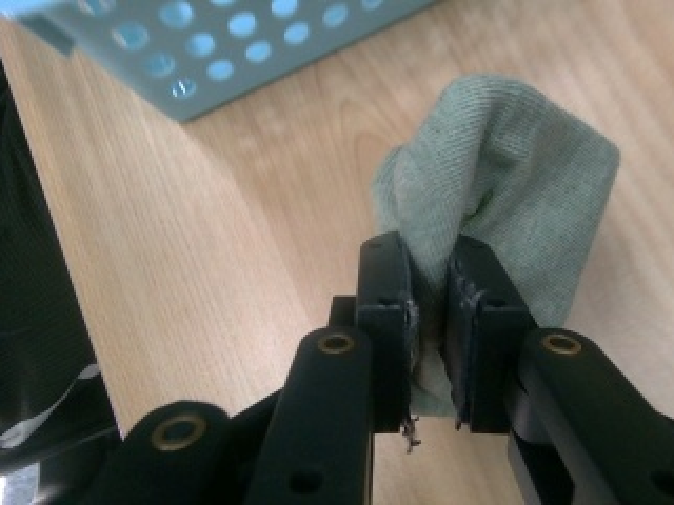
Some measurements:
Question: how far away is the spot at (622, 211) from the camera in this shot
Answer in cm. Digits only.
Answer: 15.4

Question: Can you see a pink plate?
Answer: nope

